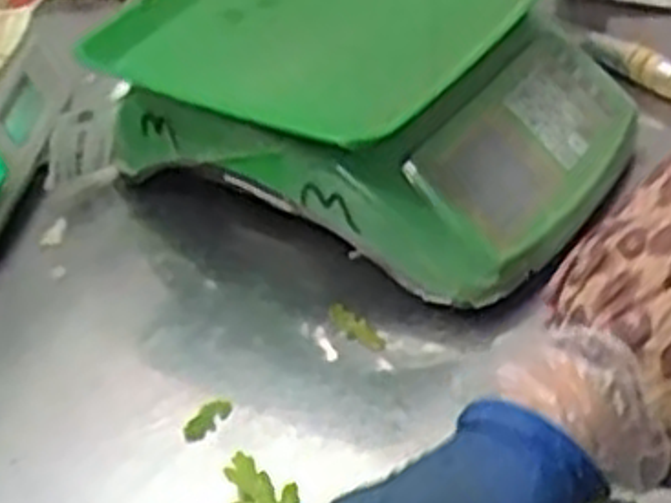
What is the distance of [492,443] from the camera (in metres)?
0.406

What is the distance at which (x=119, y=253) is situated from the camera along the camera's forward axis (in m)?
0.775

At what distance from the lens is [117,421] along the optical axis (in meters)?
0.643

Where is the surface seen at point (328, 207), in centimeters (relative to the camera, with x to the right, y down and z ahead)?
(-0.4, -2.5, 70.0)

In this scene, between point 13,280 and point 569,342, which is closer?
point 569,342

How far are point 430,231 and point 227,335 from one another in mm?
130

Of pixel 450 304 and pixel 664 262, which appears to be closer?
pixel 664 262

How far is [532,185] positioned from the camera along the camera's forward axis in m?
0.723

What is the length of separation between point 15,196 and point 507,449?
0.498 meters

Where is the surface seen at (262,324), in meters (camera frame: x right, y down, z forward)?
(-0.042, 0.042, 0.706)

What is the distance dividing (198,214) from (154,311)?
0.105m

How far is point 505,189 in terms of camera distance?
0.708 metres

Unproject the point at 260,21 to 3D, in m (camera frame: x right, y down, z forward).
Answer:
(-0.049, -0.150, 0.799)

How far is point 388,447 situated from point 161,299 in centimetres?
17.9

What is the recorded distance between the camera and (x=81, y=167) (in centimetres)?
80.6

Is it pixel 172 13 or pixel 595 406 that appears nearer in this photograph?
pixel 595 406

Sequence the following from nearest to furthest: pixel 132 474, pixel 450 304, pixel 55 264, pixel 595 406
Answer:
pixel 595 406
pixel 132 474
pixel 450 304
pixel 55 264

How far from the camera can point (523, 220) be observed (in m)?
0.705

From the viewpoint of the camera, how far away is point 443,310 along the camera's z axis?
695 millimetres

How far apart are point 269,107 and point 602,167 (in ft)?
0.695

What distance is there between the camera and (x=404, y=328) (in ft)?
2.273

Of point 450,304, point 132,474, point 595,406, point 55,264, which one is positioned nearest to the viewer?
point 595,406

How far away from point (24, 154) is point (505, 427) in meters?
0.503
